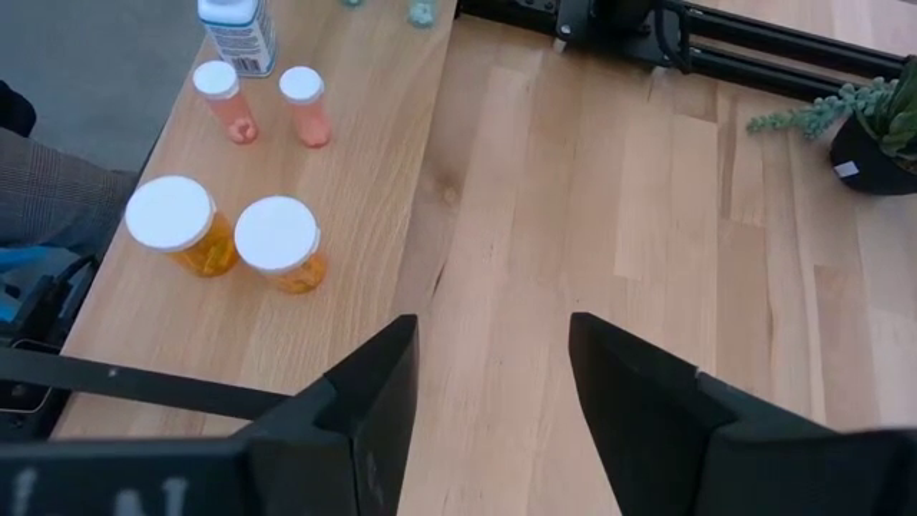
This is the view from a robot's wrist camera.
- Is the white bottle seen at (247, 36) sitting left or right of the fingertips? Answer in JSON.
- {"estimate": "left"}
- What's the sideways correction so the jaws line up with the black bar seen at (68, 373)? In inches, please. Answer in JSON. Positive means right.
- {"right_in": -6.0}
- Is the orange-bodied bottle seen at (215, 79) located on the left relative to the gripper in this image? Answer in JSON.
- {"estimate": true}
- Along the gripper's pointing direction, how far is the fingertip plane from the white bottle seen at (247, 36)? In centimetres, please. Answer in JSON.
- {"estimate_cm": 26.4}
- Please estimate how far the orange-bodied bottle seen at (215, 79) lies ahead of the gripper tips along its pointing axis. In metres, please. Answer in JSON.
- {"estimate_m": 0.220}
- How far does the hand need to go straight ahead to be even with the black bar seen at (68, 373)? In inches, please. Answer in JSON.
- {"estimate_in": 1.7}
